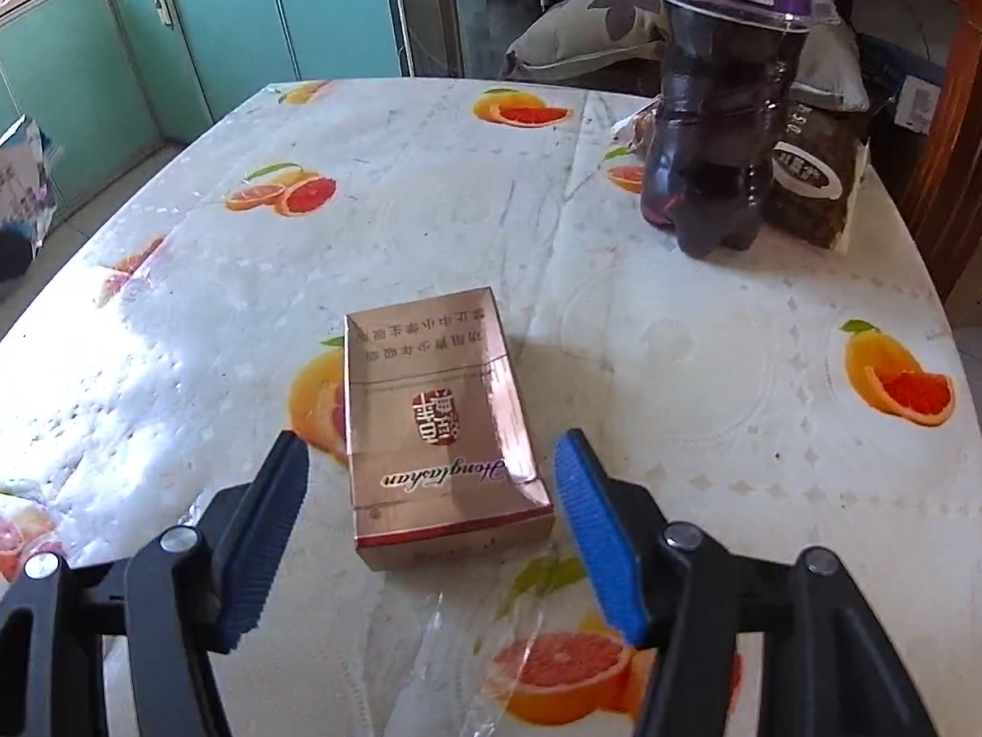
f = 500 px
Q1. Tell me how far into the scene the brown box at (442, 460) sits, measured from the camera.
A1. 13.7 cm

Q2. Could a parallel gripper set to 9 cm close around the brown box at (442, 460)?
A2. yes

